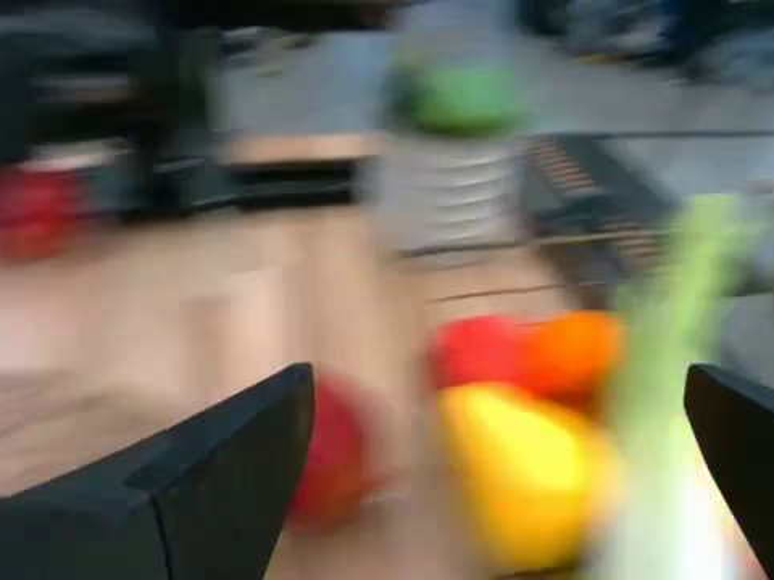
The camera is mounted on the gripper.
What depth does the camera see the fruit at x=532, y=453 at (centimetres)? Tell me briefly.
The fruit at x=532, y=453 appears at a camera distance of 22.8 centimetres.
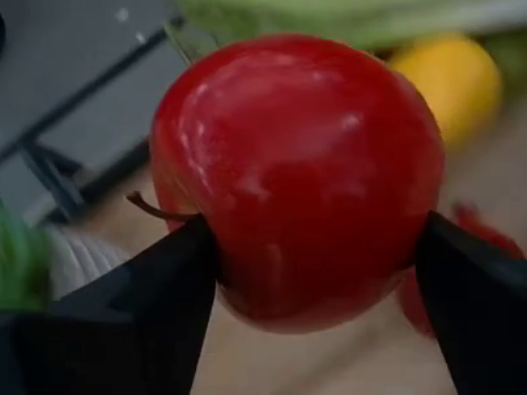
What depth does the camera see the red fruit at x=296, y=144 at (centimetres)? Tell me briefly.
The red fruit at x=296, y=144 appears at a camera distance of 8.5 centimetres.
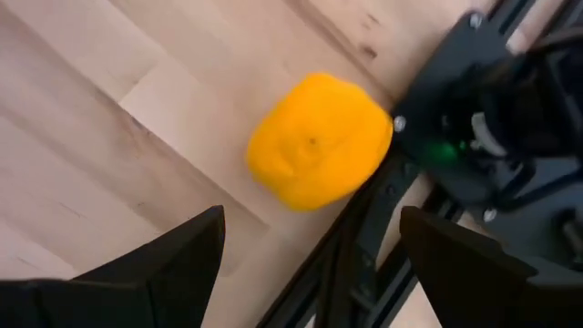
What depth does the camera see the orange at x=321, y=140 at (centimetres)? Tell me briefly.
The orange at x=321, y=140 appears at a camera distance of 14.8 centimetres.
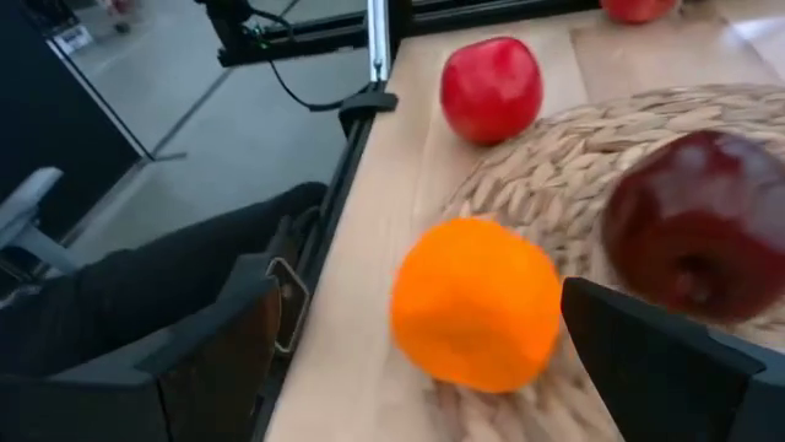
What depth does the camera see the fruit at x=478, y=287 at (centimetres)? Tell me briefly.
The fruit at x=478, y=287 appears at a camera distance of 14.5 centimetres.
